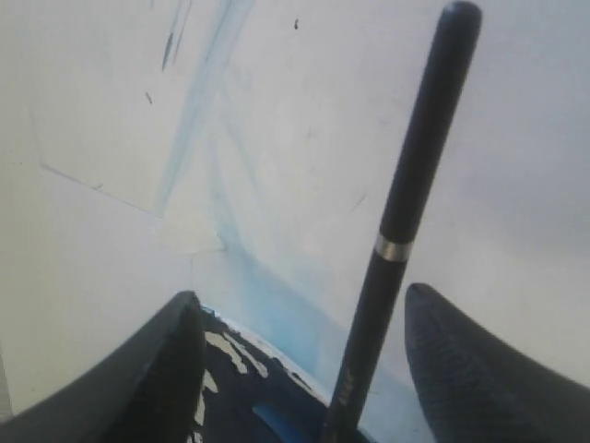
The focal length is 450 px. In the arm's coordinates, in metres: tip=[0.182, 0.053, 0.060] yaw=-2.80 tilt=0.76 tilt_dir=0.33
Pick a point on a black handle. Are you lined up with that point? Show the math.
Black handle: at (402, 197)
Where the gripper would land if lowered straight down: (403, 263)
Gap right in the image ≈ 0.015 m
Gap up in the image ≈ 0.036 m
Image right, in the arm's axes = (cos(yaw), sin(yaw)) = (cos(-2.80), sin(-2.80)) = (-0.942, -0.335)
Image up, in the arm's axes = (-sin(yaw), cos(yaw)) = (0.335, -0.942)
Move = gap right × image right + gap up × image up = 0.015 × (-0.942, -0.335) + 0.036 × (0.335, -0.942) = (-0.002, -0.039) m
New position = tip + move = (0.182, 0.053) + (-0.002, -0.039) = (0.180, 0.014) m
Distance to move = √((-0.002)² + (-0.039)²) = 0.039 m
Lined up (within 0.02 m)? 0.039 ≥ 0.02, so no
